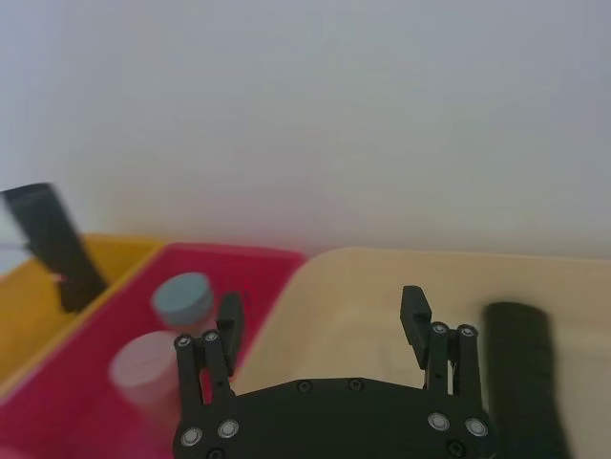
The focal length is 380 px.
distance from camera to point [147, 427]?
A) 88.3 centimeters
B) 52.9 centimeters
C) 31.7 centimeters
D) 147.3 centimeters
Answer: C
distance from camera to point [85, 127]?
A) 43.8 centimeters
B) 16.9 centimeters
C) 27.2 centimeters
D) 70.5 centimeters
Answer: A
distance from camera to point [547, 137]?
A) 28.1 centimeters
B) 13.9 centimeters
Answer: A
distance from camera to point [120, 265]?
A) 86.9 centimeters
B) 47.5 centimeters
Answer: B
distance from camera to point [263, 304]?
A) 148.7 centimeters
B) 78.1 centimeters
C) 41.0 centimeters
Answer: C
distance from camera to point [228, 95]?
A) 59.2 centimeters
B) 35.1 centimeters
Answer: B
